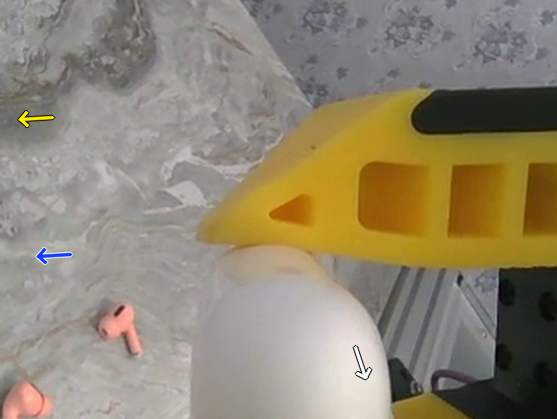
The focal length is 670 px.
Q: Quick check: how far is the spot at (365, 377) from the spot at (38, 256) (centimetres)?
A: around 32.8 centimeters
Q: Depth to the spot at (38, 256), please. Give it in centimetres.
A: around 36.3 centimeters
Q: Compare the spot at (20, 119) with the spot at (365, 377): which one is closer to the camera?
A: the spot at (365, 377)
